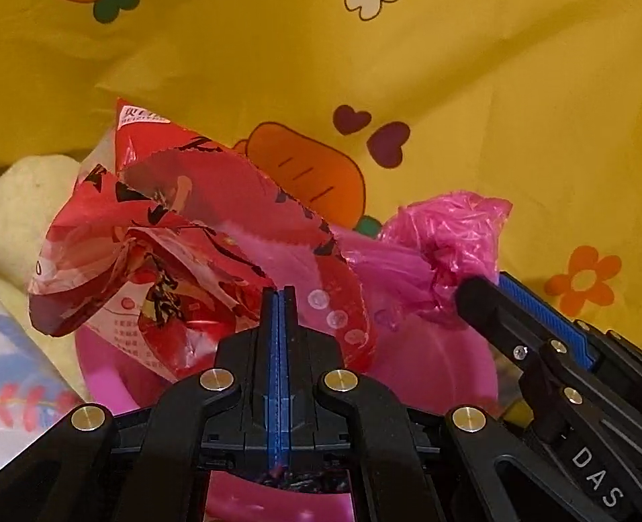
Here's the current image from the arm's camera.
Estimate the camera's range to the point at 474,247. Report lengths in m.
0.155 metres
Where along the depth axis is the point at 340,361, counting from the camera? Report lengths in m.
0.096 metres
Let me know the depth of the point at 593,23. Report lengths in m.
0.256 metres
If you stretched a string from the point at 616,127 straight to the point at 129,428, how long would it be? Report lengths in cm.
40.4 centimetres
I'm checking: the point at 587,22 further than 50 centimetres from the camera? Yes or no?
no
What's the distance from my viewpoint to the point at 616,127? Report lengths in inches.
11.3 inches
